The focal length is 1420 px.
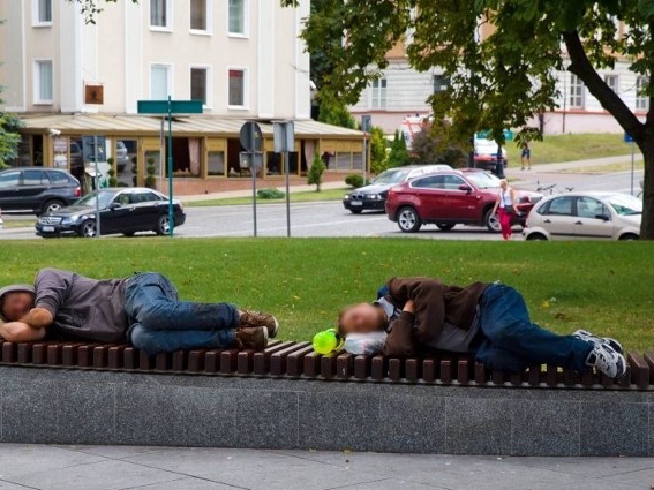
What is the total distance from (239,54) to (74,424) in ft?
185

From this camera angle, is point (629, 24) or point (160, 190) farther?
point (160, 190)

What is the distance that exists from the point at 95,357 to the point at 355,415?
1.56 m

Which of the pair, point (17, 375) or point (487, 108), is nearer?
point (17, 375)

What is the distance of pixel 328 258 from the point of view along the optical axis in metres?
17.5

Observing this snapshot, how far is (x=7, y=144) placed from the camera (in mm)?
43606

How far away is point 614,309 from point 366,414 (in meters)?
5.22

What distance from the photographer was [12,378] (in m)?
8.29

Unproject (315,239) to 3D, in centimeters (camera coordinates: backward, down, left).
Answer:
(-2272, -9, 19)

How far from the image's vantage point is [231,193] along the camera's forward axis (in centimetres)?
6048

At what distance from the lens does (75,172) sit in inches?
2167

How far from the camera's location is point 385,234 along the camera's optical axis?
3851cm

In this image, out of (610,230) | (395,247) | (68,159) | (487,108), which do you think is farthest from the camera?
(68,159)

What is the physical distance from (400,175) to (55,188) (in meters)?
11.6

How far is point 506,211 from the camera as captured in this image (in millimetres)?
35712

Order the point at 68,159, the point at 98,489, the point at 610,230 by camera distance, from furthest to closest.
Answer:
1. the point at 68,159
2. the point at 610,230
3. the point at 98,489

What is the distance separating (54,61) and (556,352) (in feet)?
171

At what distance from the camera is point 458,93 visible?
82.9 ft

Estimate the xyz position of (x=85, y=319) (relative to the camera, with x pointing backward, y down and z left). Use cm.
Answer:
(-842, 45, 143)

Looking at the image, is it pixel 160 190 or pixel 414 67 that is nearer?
pixel 414 67

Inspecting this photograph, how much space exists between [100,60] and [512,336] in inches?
2023

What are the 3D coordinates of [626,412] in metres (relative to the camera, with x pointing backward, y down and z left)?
(-7.61, 0.90, -1.61)

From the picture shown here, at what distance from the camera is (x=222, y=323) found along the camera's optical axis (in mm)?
8137
